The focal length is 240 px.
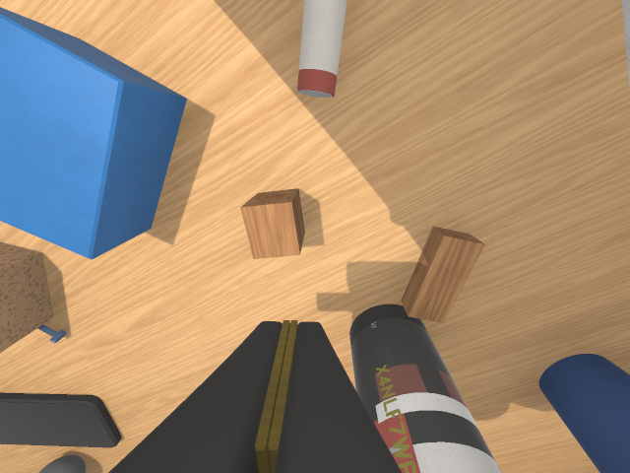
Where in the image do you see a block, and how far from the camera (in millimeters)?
[275, 224], 119 millimeters

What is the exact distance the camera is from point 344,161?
0.450 ft

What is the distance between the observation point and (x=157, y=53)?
0.397 ft

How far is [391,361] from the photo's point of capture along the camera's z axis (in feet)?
0.433

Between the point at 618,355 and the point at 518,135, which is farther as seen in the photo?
the point at 618,355

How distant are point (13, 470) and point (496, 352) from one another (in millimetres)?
550

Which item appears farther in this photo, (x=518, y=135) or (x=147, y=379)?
(x=147, y=379)

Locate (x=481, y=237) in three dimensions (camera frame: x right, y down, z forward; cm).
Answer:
(10.6, 0.1, 15.2)

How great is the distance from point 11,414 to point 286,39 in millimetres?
402

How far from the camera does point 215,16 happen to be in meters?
0.114

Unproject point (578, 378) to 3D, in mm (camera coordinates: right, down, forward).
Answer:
(189, 102, 172)

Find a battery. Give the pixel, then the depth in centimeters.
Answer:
(321,46), 10.2 centimeters

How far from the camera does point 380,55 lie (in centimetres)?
11.8

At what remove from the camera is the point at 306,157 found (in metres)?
0.137

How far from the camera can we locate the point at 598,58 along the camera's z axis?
0.115 m

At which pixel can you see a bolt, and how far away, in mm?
[53, 333], 191 mm

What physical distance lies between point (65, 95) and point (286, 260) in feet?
0.411

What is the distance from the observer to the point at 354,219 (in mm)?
150

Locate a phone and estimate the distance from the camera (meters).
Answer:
[56, 421], 0.232 meters

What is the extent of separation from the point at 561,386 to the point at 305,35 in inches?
11.12

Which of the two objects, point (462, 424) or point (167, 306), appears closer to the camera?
point (462, 424)
